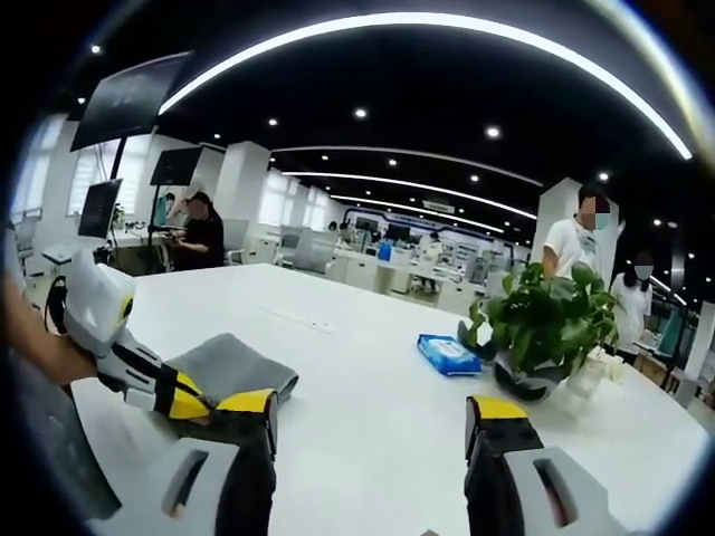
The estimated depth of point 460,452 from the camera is 25.0 centimetres.
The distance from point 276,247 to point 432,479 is 317.8 centimetres.
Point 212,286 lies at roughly 70.6 centimetres from the camera.
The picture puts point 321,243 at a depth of 260.1 centimetres.
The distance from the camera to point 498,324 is 46.8 centimetres.
